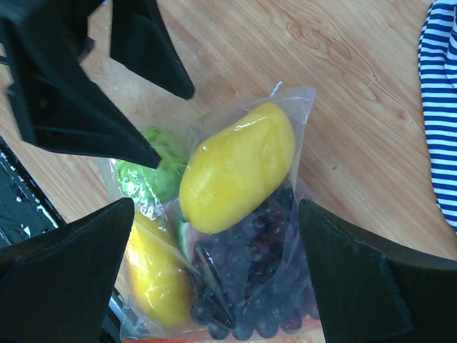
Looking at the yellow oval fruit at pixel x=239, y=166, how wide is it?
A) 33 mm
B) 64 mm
B)
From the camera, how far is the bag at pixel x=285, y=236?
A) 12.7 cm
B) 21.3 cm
B)
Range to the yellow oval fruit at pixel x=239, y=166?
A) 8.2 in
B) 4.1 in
A)
